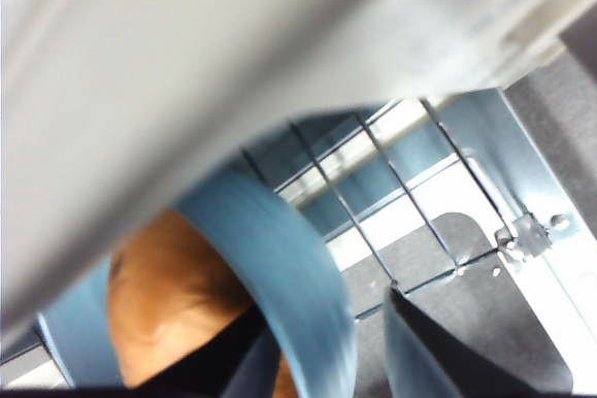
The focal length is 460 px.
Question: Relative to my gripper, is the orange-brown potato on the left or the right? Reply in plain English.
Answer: Relative to my fingers, the orange-brown potato is on my left.

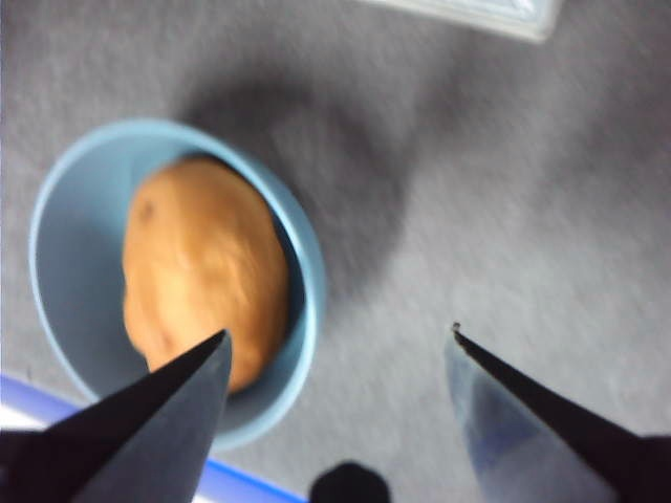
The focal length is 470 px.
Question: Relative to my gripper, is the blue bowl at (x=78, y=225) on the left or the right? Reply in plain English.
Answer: Relative to my fingers, the blue bowl is on my left.

